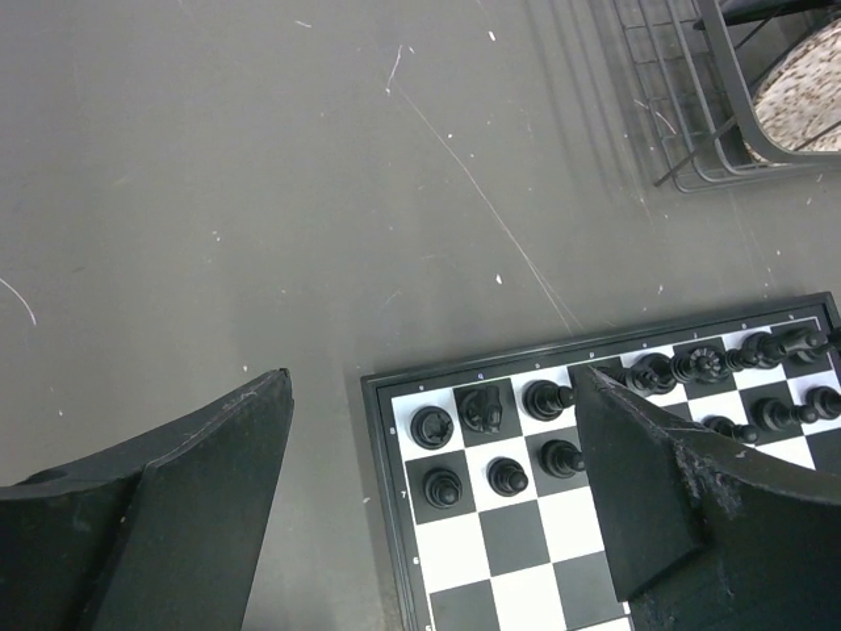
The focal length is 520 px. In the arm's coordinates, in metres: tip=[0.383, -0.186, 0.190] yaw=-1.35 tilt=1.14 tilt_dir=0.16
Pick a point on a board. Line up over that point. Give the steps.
Board: pixel (494, 561)
Where the gripper would land: (400, 417)
Error right in the picture: about 0.053 m
Error up in the picture: about -0.078 m
Picture right, in the arm's axes = (cos(yaw), sin(yaw)) = (cos(-1.35), sin(-1.35)) = (0.219, -0.976)
Picture up, in the arm's axes = (-sin(yaw), cos(yaw)) = (0.976, 0.219)
Move = error right * picture right + error up * picture up = 0.053 * (0.219, -0.976) + (-0.078) * (0.976, 0.219) = (-0.065, -0.069) m
Target = tip + move = (0.383, -0.186) + (-0.065, -0.069) = (0.318, -0.255) m
Length of the move = sqrt((-0.065)^2 + (-0.069)^2) = 0.095 m
Lined up before moving (within 0.02 m)? 0.095 >= 0.02, so no
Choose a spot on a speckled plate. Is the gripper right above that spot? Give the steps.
Speckled plate: pixel (798, 97)
Where the gripper would land: (400, 417)
Error right in the picture: about 0.232 m
Error up in the picture: about 0.186 m
Picture right, in the arm's axes = (cos(yaw), sin(yaw)) = (cos(-1.35), sin(-1.35)) = (0.219, -0.976)
Picture up, in the arm's axes = (-sin(yaw), cos(yaw)) = (0.976, 0.219)
Move = error right * picture right + error up * picture up = 0.232 * (0.219, -0.976) + 0.186 * (0.976, 0.219) = (0.232, -0.186) m
Target = tip + move = (0.383, -0.186) + (0.232, -0.186) = (0.615, -0.372) m
Length of the move = sqrt(0.232^2 + (-0.186)^2) = 0.297 m
Lined up (within 0.02 m)? 0.297 >= 0.02, so no
